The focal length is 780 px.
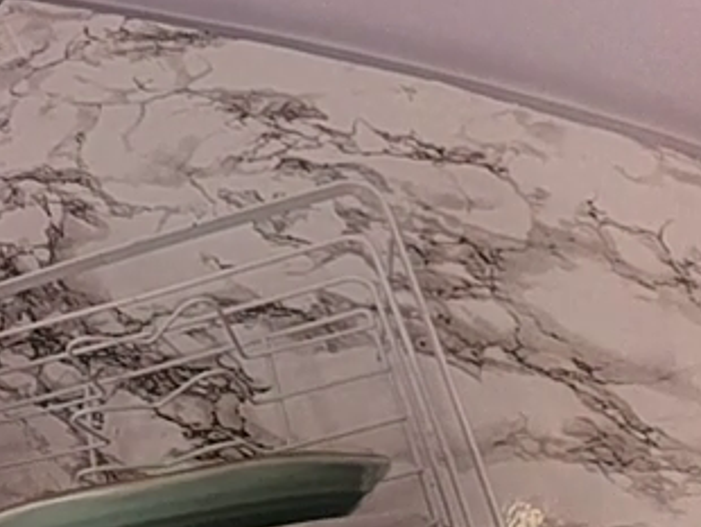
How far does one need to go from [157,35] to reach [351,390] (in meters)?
0.40

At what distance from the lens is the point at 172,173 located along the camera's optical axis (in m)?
0.57

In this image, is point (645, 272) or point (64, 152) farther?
point (64, 152)

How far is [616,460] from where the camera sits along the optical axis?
0.40 meters

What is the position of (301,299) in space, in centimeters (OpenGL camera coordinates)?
(-3.0, -2.3, -48.7)

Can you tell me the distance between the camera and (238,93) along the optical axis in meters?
0.61

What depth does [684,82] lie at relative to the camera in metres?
0.51

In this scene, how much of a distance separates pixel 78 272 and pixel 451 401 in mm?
270

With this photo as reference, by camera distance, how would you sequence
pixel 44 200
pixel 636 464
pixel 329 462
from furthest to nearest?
1. pixel 44 200
2. pixel 636 464
3. pixel 329 462

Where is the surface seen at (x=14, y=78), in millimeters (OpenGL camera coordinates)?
(-313, 175, -670)

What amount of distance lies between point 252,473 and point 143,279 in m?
0.31

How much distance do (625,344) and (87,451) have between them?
32.6cm

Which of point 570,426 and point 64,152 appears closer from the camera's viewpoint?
point 570,426

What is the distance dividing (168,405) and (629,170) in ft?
1.13

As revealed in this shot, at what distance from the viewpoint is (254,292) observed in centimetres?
49.4

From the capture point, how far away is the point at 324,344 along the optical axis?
465 millimetres

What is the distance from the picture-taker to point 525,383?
43.6 cm

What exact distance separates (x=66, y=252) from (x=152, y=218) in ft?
0.22

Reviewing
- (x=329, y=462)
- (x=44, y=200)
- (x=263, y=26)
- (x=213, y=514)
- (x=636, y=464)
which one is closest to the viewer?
(x=213, y=514)

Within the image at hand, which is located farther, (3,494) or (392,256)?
(392,256)

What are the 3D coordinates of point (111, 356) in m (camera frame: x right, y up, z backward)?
(-0.151, -0.059, -0.476)

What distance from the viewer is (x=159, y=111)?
2.004ft

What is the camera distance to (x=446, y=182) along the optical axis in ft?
1.74
